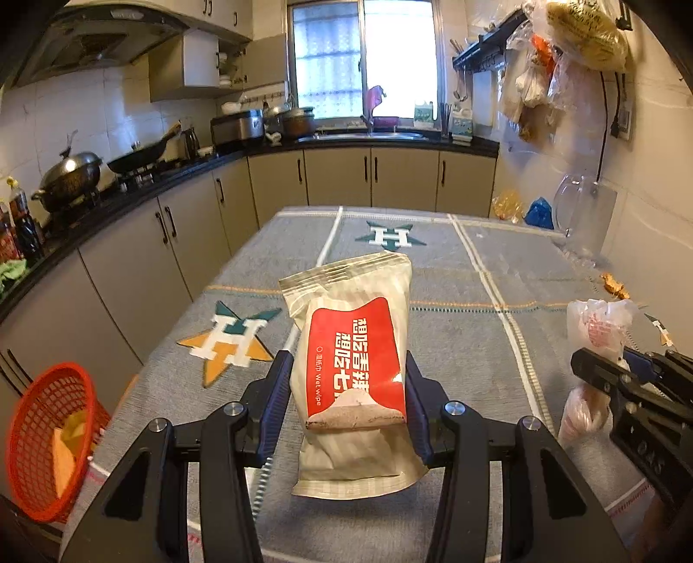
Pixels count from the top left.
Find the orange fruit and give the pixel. I don't see an orange fruit.
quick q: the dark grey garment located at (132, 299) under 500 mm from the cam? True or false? I can't spot any dark grey garment.
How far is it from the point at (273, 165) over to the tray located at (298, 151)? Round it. No tray in view, so I can't say.
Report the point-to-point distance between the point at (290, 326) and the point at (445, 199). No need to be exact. 1376 mm
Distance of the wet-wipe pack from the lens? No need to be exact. Approximately 101 mm.
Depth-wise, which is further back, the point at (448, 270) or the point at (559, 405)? The point at (448, 270) sits farther back.
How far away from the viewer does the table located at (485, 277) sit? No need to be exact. I'd say 304 mm.
